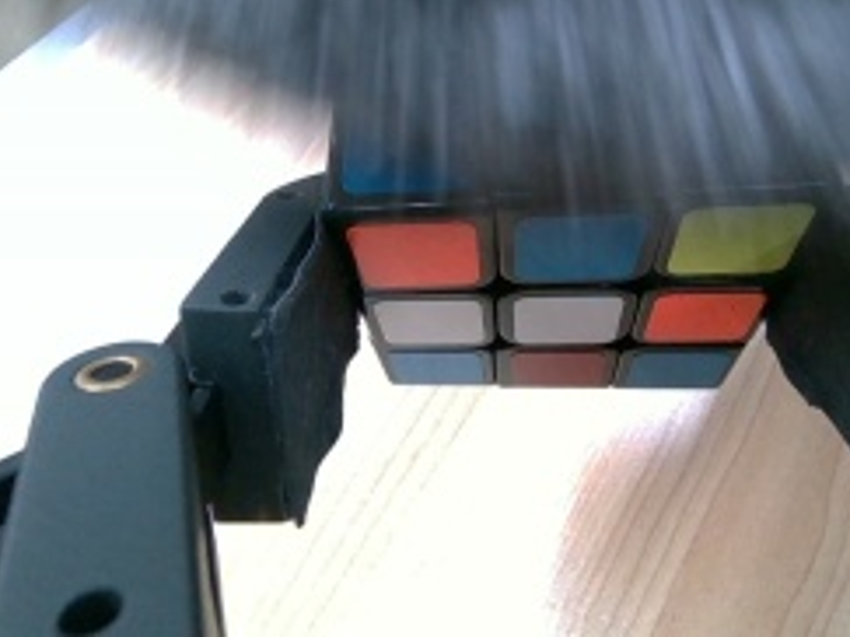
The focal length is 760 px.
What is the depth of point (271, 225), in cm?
9.0
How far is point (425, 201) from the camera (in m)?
0.089
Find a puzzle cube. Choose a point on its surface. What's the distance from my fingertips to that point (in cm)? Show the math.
Where the fingertips would meet: pixel (558, 260), depth ≈ 11.2 cm
Puzzle cube: pixel (561, 299), depth ≈ 9.6 cm
Forward = object depth - fingertip depth = 9.6 - 11.2 = -1.6 cm
Right of the fingertips ≈ -0.1 cm
Down from the fingertips ≈ 0.4 cm
Distance = √(forward² + right² + down²) = √((-1.6)² + (-0.1)² + 0.4²) = 1.7 cm
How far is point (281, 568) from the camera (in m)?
0.187
